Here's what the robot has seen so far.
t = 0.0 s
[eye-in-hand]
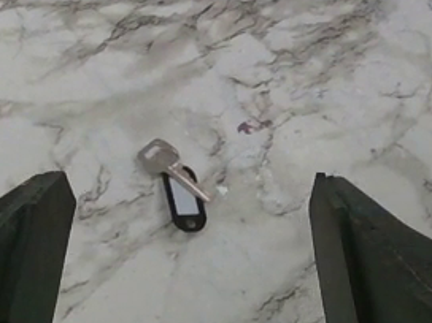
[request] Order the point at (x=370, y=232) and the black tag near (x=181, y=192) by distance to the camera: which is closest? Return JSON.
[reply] {"result": "point at (x=370, y=232)"}
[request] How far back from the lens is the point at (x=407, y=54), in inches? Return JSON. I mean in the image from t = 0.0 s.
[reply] {"result_in": 18.2}
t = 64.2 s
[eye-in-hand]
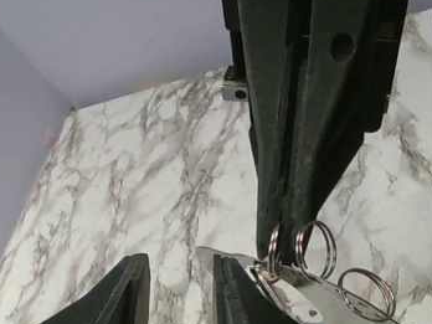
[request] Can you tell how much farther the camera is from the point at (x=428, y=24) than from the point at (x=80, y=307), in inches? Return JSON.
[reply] {"result_in": 23.4}
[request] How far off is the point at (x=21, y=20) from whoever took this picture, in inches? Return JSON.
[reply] {"result_in": 35.5}
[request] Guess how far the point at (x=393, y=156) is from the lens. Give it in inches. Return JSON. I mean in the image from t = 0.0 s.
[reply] {"result_in": 17.0}
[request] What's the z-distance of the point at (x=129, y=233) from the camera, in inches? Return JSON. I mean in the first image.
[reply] {"result_in": 14.9}
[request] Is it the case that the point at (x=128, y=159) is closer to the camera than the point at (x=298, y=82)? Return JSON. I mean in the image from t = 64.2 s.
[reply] {"result": false}
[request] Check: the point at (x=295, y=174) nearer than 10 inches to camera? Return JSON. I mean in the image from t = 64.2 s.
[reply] {"result": true}
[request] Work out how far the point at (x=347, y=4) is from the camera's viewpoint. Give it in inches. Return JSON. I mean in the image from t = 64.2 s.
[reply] {"result_in": 6.7}
